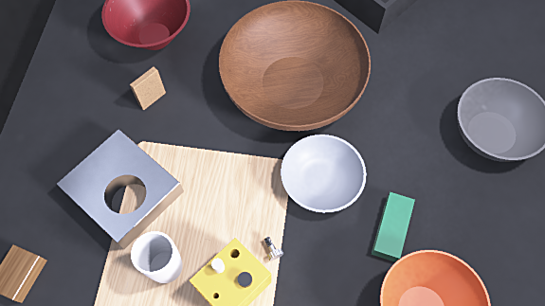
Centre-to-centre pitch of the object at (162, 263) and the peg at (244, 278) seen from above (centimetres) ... 10.3
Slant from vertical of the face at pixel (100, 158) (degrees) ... 90
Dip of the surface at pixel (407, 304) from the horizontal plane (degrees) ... 0
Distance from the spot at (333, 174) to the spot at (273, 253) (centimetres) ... 13.4
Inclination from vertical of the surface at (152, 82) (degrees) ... 0
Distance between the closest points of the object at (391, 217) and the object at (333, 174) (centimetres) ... 3.4
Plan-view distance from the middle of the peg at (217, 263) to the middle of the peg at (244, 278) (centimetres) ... 3.2
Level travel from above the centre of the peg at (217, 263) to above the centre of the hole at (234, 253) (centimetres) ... 2.3
